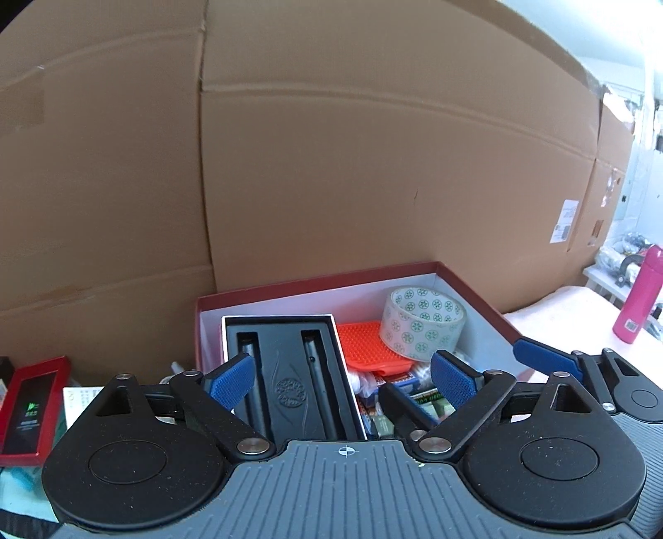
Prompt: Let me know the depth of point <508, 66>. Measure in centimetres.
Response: Around 26.7 centimetres

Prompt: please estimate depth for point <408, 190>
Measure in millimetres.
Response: Around 311 millimetres

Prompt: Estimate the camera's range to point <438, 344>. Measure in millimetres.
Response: Around 292 millimetres

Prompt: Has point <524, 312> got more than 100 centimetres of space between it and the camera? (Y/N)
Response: N

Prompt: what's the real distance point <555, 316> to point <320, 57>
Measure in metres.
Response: Around 0.553 metres

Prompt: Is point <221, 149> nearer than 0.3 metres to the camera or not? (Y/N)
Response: Y

